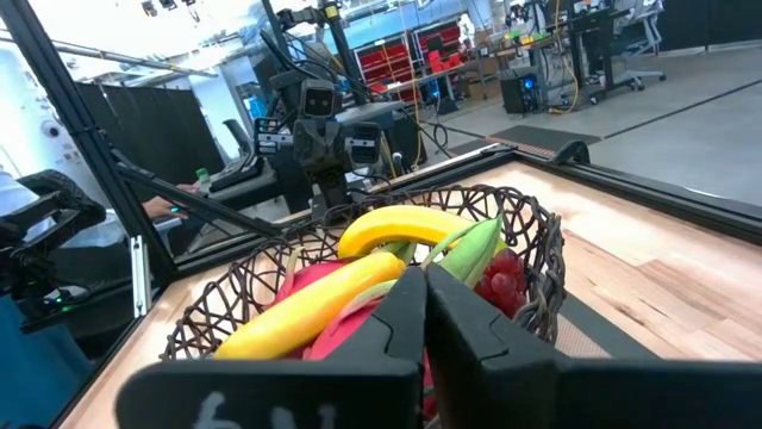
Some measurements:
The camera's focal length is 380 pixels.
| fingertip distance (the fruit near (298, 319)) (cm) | 20.6 |
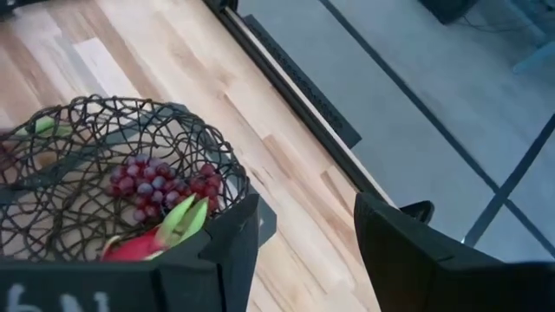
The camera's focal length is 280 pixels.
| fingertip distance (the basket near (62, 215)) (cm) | 42.8 |
